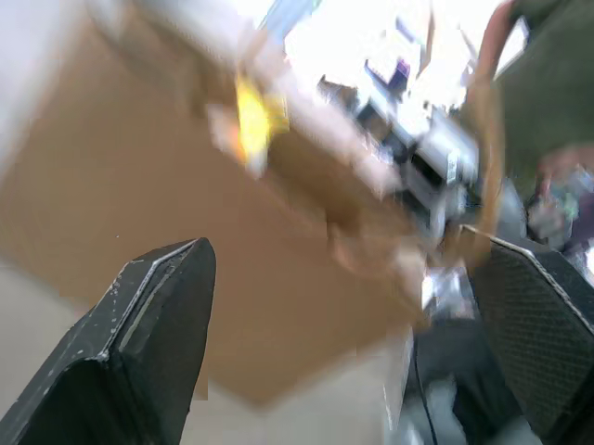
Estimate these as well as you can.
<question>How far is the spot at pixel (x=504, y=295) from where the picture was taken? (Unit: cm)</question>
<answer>Depth: 7.9 cm.</answer>
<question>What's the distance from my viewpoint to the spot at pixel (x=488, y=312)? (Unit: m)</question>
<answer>It's roughly 0.088 m from the lens.</answer>
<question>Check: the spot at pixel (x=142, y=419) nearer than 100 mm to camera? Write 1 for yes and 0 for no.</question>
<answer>1</answer>
